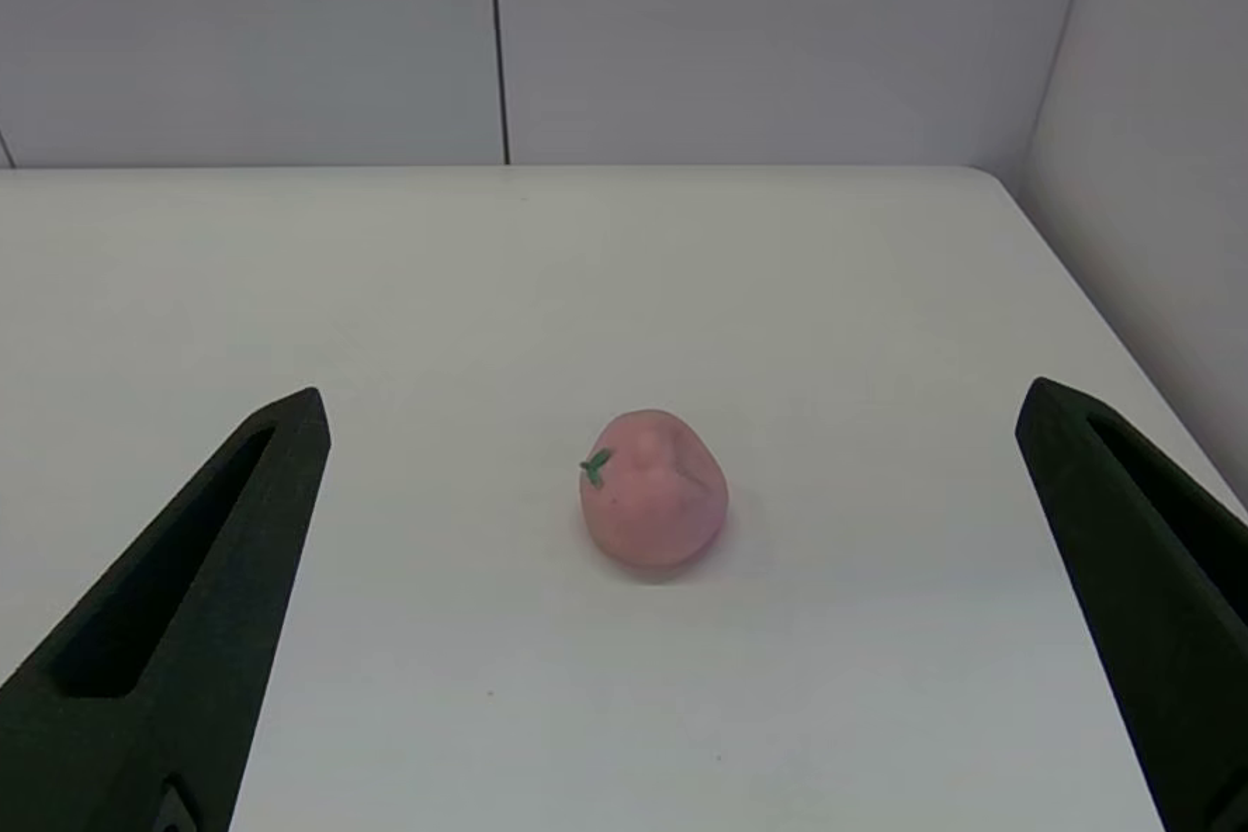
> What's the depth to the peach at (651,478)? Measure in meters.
0.442 meters
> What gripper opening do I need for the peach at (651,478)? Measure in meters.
0.077 meters
